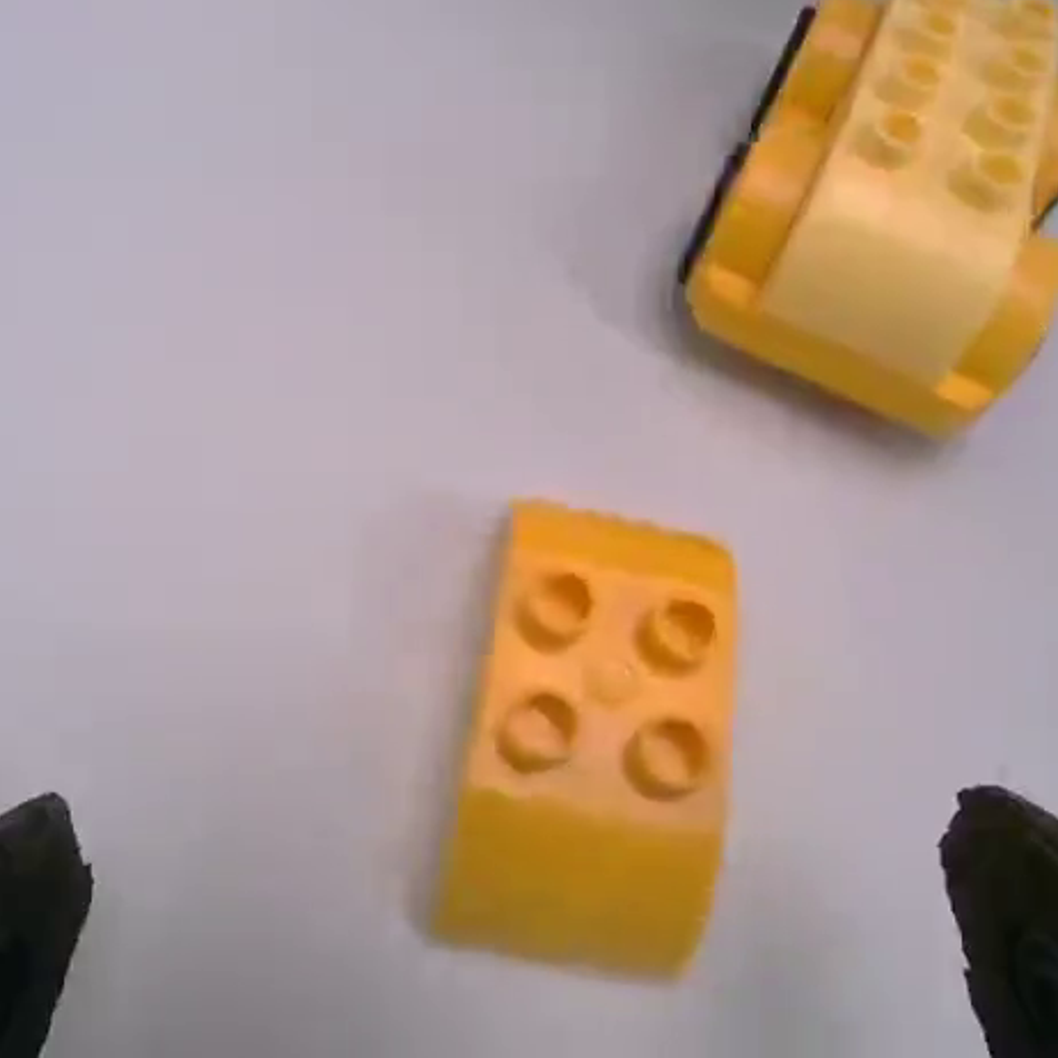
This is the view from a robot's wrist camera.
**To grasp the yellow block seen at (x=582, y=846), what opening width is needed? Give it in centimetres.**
3.2cm.

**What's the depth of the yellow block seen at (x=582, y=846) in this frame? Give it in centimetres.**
10.6cm.

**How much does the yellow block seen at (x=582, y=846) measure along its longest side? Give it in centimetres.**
5.8cm.

